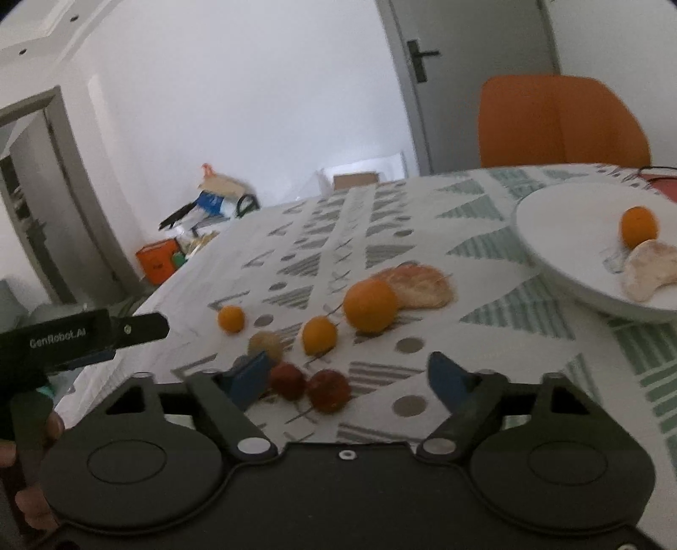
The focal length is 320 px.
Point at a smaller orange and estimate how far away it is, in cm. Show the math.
Position in the image: (231, 317)
Edges: (231, 305), (231, 333)
Size in the image = 333 - 305 = 28 px
True size ≈ 2.5 cm
Depth = focal length × true size / size in the image = 320 × 2.5 / 28 = 28.6 cm
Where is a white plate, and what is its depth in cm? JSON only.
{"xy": [565, 224], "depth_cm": 23.9}
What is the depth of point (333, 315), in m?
0.253
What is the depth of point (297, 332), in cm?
24.7
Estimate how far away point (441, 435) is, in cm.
6.0
